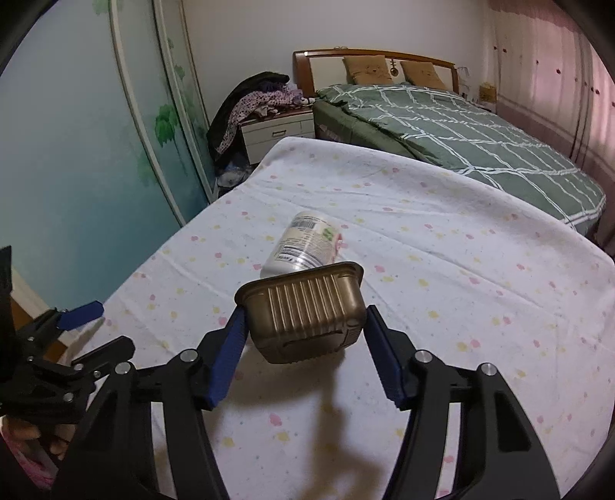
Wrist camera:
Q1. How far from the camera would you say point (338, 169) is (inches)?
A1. 12.5 inches

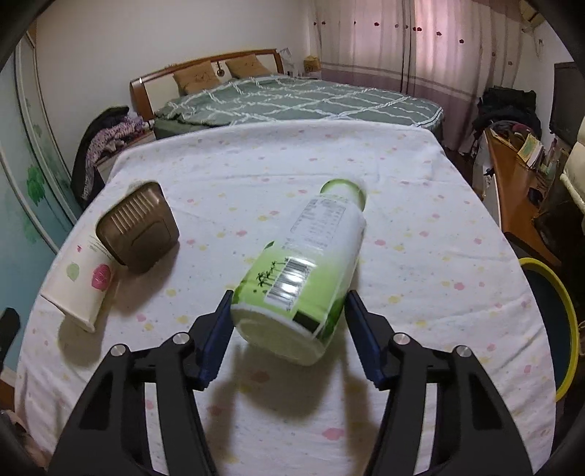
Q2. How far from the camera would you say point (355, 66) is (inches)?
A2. 89.5 inches

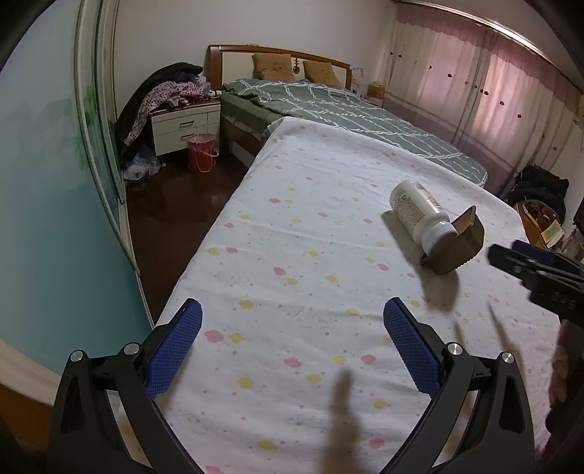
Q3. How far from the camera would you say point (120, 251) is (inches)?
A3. 28.7 inches

